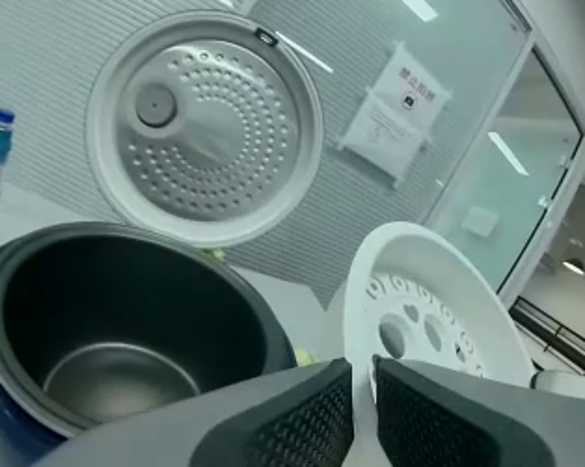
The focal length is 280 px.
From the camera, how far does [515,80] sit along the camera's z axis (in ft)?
3.292

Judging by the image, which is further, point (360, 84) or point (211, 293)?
point (360, 84)

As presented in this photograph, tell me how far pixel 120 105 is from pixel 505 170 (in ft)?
5.855

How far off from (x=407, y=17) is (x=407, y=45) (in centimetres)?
11.9

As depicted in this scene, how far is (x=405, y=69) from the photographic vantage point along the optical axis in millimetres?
951

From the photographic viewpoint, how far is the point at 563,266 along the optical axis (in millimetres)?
3595

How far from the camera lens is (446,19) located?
0.891m

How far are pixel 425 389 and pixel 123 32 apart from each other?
1.177 meters

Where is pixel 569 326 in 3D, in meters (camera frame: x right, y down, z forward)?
(4.441, 1.654, 3.137)

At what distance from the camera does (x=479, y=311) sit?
0.645ft

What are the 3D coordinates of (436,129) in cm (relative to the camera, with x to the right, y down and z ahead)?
(61.5, -46.3, 107.1)

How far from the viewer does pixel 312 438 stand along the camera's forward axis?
8.2 cm

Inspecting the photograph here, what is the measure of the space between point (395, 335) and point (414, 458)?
0.093 meters

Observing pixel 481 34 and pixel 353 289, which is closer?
pixel 353 289

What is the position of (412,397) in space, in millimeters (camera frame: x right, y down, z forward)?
(37, 55, 80)

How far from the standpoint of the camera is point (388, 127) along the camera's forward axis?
3.378 ft

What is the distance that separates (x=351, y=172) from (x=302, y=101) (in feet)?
2.629

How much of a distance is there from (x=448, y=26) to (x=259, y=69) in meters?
1.139

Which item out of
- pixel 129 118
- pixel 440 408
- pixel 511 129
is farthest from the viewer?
pixel 511 129

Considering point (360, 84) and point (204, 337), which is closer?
point (204, 337)

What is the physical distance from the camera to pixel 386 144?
3.462ft

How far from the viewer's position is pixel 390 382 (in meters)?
0.092

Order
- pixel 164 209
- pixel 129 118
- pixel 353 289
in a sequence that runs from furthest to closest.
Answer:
1. pixel 164 209
2. pixel 129 118
3. pixel 353 289
